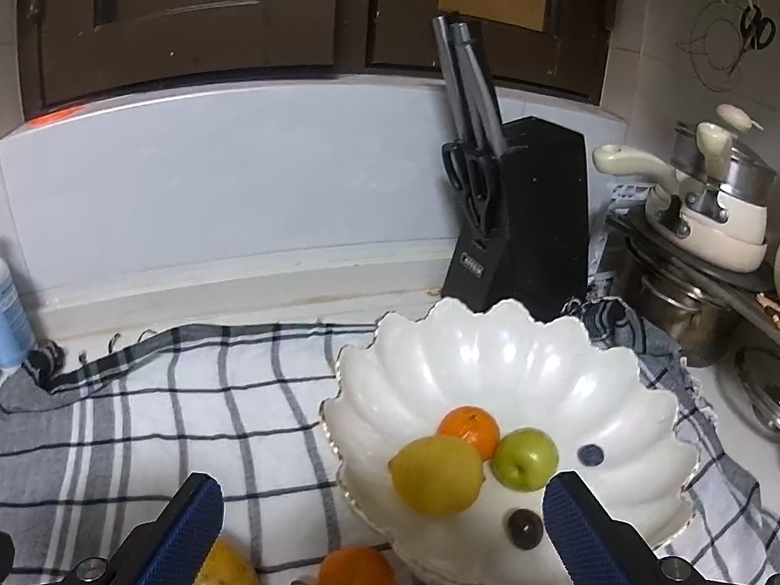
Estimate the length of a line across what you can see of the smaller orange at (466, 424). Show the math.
Physical span: about 4.4 cm
Edge pixels: (447, 414), (498, 442)
Span in pixels = sqrt((498 - 447)^2 + (442 - 414)^2) = 58 px
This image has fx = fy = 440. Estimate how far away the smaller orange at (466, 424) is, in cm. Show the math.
Depth = focal length * physical span / span in pixels = 440 * 4.4 / 58 = 33.4 cm
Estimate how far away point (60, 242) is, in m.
0.39
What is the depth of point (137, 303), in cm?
44.9
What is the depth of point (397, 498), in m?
0.29
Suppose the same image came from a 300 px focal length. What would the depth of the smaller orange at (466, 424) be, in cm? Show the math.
Depth = focal length * physical span / span in pixels = 300 * 4.4 / 58 = 22.8 cm
